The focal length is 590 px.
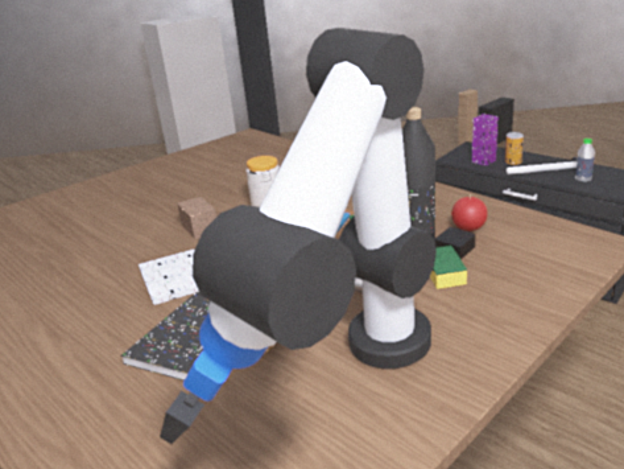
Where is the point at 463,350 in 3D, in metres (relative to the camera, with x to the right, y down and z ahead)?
(0.256, 0.195, 0.984)

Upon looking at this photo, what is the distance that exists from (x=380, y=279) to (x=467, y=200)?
51.4 centimetres

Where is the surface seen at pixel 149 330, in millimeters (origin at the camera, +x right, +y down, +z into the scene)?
(-281, 168, 1107)

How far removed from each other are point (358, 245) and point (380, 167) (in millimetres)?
149

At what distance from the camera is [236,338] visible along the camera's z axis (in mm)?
602

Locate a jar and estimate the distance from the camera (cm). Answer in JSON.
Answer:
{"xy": [260, 177], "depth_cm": 149.8}

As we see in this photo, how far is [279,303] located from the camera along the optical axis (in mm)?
525

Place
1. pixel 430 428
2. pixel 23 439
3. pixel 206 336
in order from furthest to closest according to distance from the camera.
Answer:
pixel 23 439 → pixel 430 428 → pixel 206 336

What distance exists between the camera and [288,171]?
0.631 metres

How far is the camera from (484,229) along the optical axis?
1.347 m

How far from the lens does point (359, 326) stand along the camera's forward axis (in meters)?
1.017

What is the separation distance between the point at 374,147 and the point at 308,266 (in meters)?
0.318

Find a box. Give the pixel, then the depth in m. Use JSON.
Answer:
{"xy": [195, 216], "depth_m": 1.419}

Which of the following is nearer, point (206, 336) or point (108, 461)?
point (206, 336)

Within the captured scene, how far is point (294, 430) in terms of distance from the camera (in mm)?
880

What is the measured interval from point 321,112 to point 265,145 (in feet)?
4.377

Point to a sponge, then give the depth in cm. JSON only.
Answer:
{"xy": [447, 268], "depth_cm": 114.4}

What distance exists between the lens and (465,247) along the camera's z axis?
1236mm

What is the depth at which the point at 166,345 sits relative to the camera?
1064 mm

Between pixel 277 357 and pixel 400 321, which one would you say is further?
pixel 277 357
